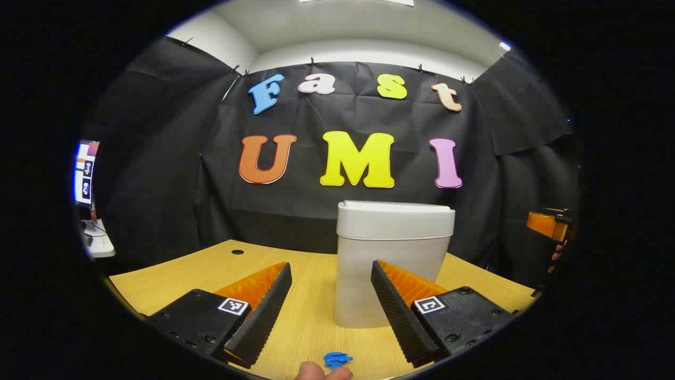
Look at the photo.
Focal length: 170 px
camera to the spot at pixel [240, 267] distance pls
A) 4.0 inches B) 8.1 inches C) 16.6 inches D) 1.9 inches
C
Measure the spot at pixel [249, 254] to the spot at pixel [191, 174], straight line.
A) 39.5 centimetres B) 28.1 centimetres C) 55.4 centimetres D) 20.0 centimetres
C
